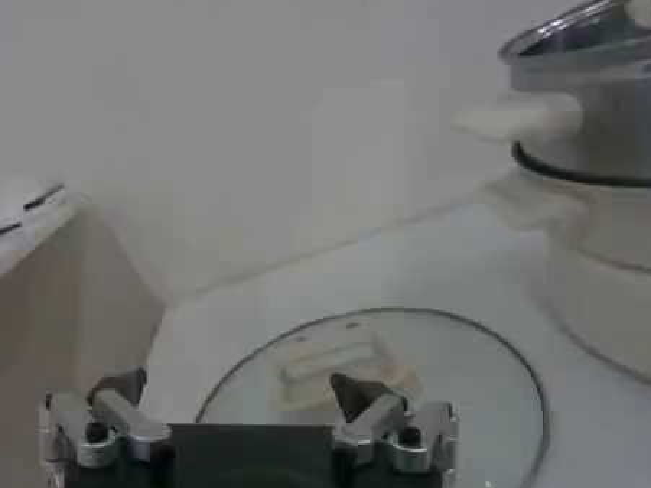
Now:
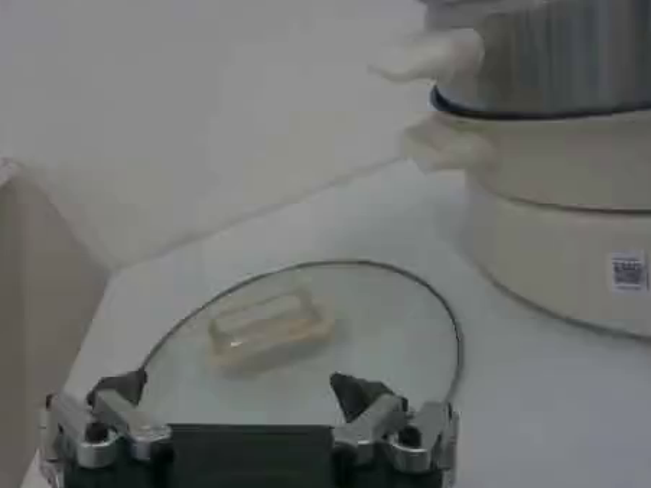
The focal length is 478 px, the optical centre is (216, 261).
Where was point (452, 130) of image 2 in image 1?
[541, 190]
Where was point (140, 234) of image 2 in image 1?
[197, 270]
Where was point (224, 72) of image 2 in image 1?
[288, 117]
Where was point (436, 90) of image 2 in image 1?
[519, 147]
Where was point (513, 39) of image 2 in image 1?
[617, 107]
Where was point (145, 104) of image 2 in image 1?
[209, 145]
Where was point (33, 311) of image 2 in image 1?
[88, 340]
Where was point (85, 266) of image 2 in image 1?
[141, 298]
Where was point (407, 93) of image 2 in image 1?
[472, 140]
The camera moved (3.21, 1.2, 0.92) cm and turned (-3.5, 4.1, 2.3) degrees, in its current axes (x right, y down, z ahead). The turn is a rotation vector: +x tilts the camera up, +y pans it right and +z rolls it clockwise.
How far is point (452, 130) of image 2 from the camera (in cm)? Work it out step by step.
Same point in image 1: (541, 190)
Lens distortion: small
With the camera's turn undone = (541, 190) rotated by (3.5, -4.1, -2.3) degrees = (493, 152)
Shift in x = 493 − 452 = 41 px
Pixels from centre = 493 − 216 = 277 px
Depth = (focal length × move right − pixels from centre × move ahead) ÷ shift = (478 × 3.21 − 277 × 0.92) ÷ 41 = (1534.38 − 254.84) ÷ 41 = 1279.54 ÷ 41 = 31.2 cm
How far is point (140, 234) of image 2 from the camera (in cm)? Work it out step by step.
Same point in image 1: (197, 270)
Lens distortion: small
With the camera's turn undone = (197, 270) rotated by (3.5, -4.1, -2.3) degrees = (162, 242)
Shift in x = 162 − 140 = 22 px
Pixels from centre = 162 − 216 = -54 px
Depth = (focal length × move right − pixels from centre × move ahead) ÷ shift = (478 × 3.21 − (-54) × 0.92) ÷ 22 = (1534.38 − (-49.68)) ÷ 22 = 1584.06 ÷ 22 = 72.0 cm
